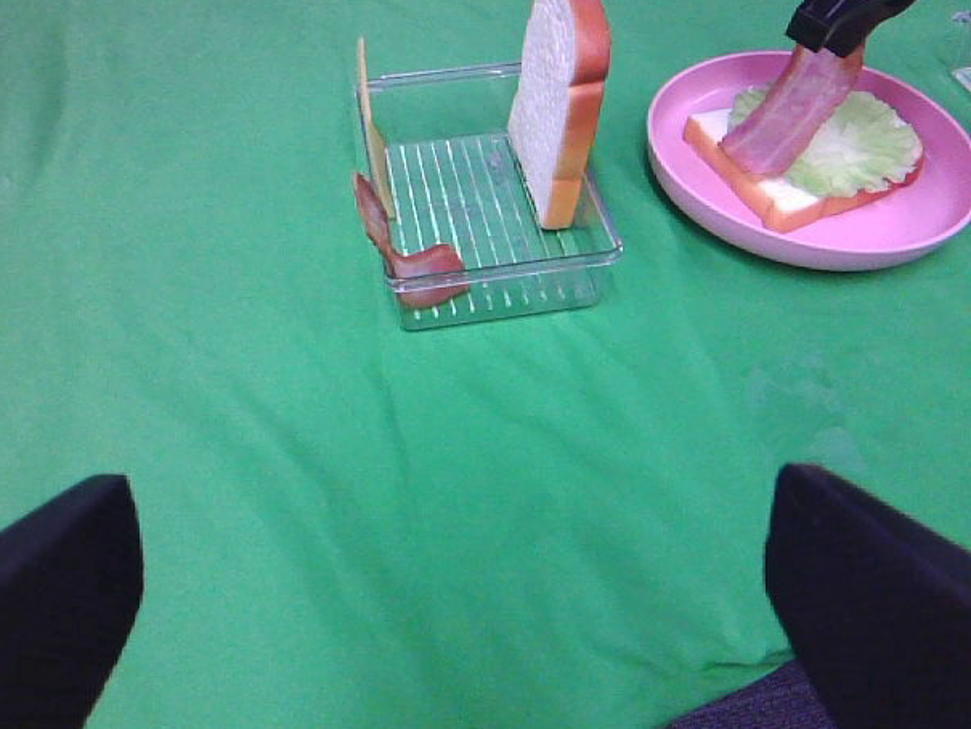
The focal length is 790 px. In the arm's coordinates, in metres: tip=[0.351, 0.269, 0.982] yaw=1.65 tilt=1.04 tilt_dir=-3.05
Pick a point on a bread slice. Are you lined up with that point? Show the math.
Bread slice: pixel (565, 50)
Spot straight below the gripper: below the picture
Offset right in the picture: about 0.062 m
Offset up in the picture: about 0.341 m
Picture right, in the arm's axes = (cos(yaw), sin(yaw)) = (cos(1.65), sin(1.65)) = (-0.079, 0.997)
Picture up, in the arm's axes = (-sin(yaw), cos(yaw)) = (-0.997, -0.079)
Move = offset right * picture right + offset up * picture up = 0.062 * (-0.079, 0.997) + 0.341 * (-0.997, -0.079) = (-0.345, 0.035) m
New position = tip + move = (0.351, 0.269) + (-0.345, 0.035) = (0.006, 0.304) m
Length of the move = sqrt((-0.345)^2 + 0.035^2) = 0.347 m
Lined up (within 0.02 m)? 0.347 >= 0.02, so no
